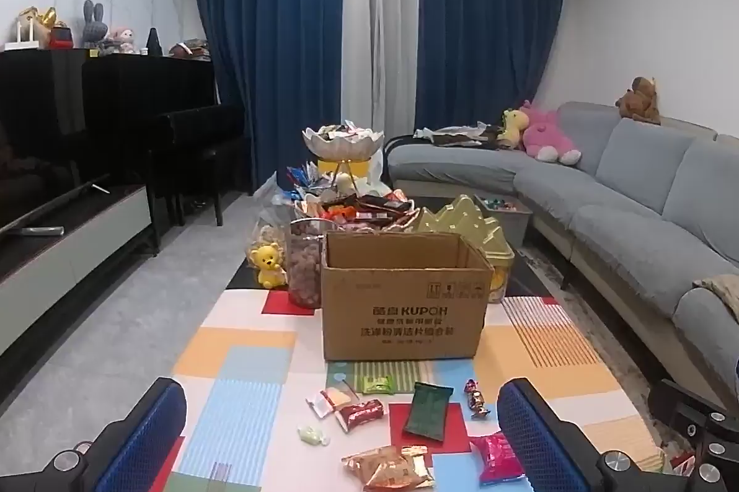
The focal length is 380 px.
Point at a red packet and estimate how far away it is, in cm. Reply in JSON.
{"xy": [360, 414], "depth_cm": 44.5}
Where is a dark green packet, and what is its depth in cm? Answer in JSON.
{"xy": [428, 411], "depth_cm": 45.5}
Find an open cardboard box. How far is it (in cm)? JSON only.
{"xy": [405, 307], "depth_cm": 51.1}
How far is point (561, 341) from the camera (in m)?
0.588
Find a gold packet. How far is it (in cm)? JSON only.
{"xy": [391, 470], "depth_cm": 34.4}
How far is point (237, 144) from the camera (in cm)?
249.8
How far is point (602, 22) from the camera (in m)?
1.900
